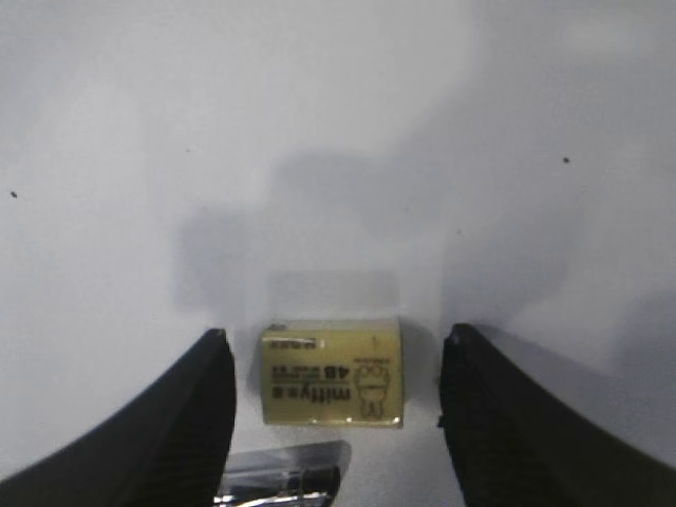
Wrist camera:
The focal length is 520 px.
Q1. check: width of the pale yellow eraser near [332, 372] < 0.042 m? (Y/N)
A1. Y

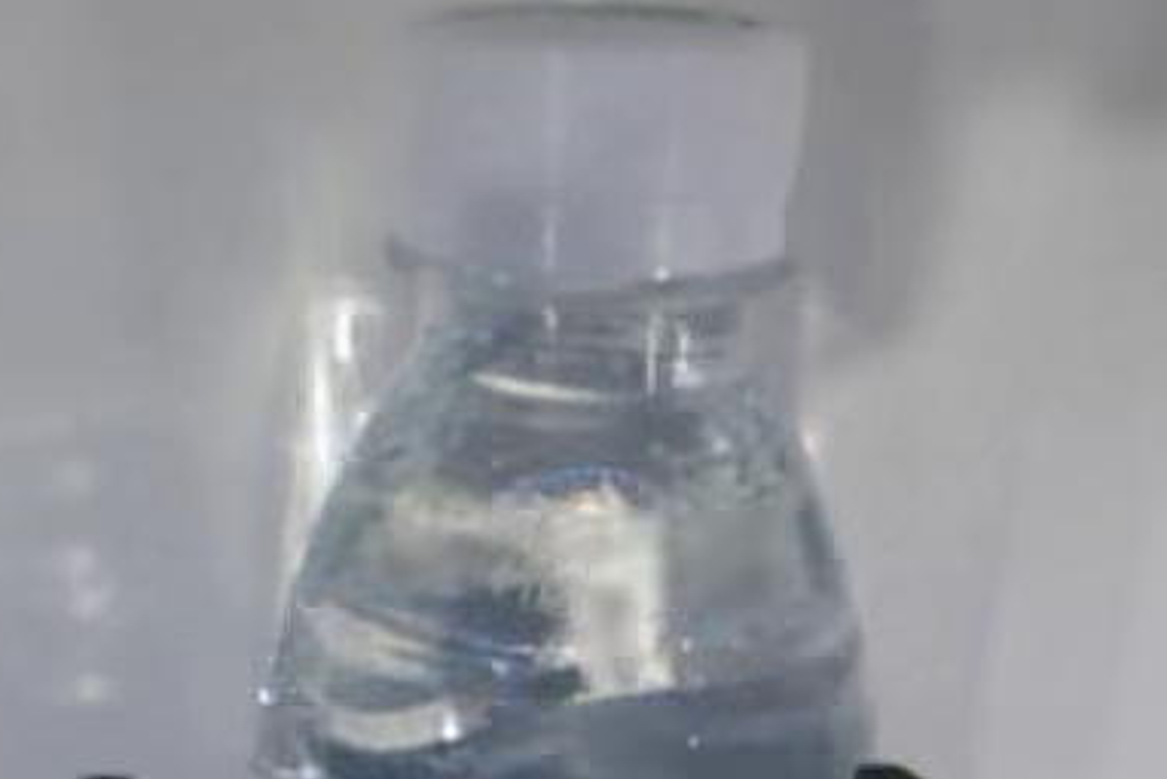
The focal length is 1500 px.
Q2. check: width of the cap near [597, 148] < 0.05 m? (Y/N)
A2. Y

